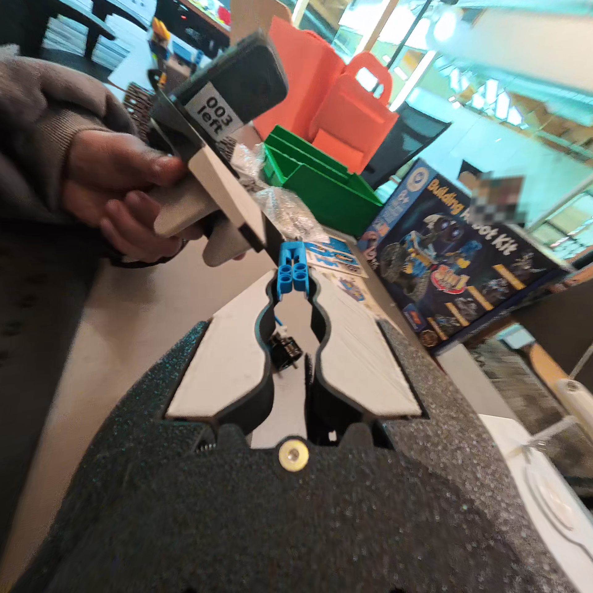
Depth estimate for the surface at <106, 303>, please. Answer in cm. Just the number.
21.1
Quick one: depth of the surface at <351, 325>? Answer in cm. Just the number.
9.1
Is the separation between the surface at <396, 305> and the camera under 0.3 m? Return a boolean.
False
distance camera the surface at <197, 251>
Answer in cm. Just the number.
31.2
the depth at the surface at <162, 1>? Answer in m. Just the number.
1.866
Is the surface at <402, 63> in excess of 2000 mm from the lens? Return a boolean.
True
